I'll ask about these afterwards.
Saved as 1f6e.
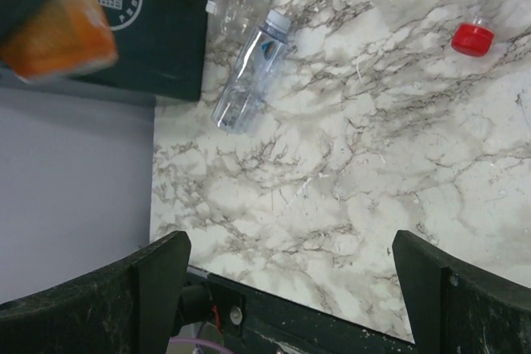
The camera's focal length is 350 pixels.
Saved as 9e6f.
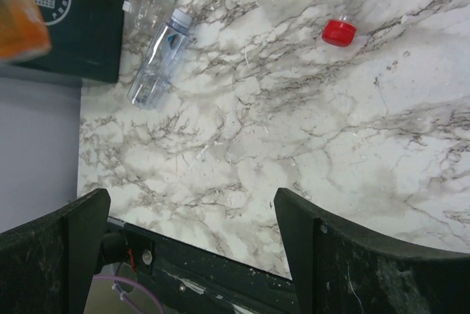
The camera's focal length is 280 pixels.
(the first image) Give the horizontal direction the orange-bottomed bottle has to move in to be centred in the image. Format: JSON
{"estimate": "right"}
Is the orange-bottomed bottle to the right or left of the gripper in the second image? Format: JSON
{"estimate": "left"}
